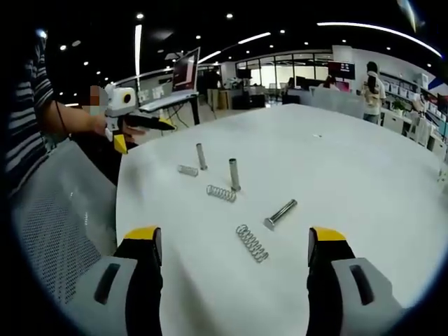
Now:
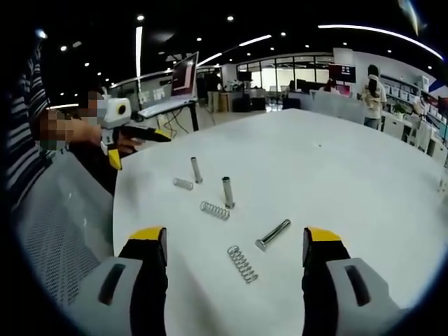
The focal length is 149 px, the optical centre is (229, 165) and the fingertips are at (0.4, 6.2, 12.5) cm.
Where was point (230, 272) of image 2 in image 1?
[239, 252]
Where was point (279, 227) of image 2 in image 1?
[286, 206]
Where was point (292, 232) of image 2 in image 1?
[298, 215]
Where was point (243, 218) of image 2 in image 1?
[249, 200]
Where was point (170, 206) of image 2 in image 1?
[175, 191]
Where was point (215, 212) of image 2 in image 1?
[222, 195]
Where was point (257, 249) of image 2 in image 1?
[265, 229]
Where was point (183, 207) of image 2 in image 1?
[188, 192]
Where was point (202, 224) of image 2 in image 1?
[208, 207]
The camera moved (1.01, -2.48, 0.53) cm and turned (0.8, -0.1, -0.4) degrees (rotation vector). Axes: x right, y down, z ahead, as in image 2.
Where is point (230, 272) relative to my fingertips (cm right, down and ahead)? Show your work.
Match in image 1: (239, 252)
Lens distortion: too large to triangulate
Estimated depth ≈ 14.4 cm
Right of the camera ≈ 0.1 cm
Down from the camera ≈ 12.8 cm
Offset = (right, down, depth) - fingertips = (0.1, 12.8, 14.4) - (0.4, 6.2, 12.5) = (-0.3, 6.6, 1.9) cm
Between the fingers? no
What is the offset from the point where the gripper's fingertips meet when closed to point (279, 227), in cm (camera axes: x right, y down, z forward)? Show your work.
Match in image 1: (286, 206)
Lens distortion: too large to triangulate
Estimated depth ≈ 18.8 cm
Right of the camera ≈ 7.0 cm
Down from the camera ≈ 8.6 cm
Offset = (right, down, depth) - fingertips = (7.0, 8.6, 18.8) - (0.4, 6.2, 12.5) = (6.6, 2.4, 6.3) cm
Between the fingers? no
